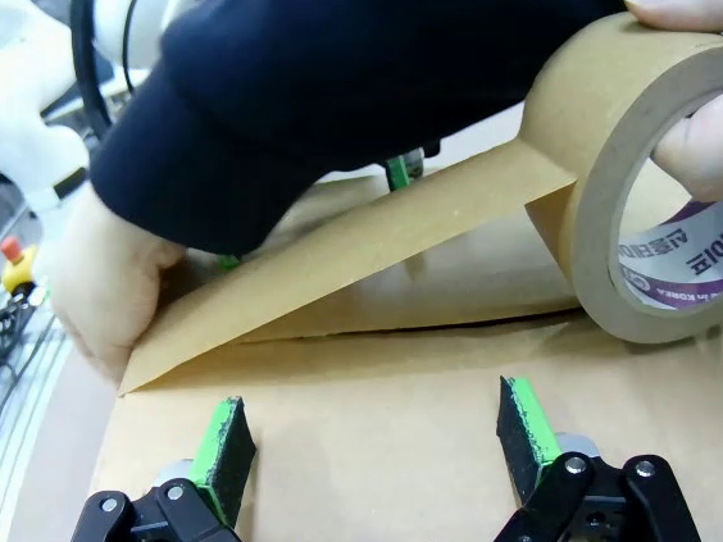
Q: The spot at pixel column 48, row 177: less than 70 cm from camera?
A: yes
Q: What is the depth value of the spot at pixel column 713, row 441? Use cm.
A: 11.0 cm
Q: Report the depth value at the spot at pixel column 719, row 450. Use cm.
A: 10.7 cm
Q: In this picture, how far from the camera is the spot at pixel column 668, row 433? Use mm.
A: 117 mm
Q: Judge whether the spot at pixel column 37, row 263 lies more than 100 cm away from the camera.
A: no
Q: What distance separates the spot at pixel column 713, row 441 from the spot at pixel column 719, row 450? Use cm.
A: 0.4 cm
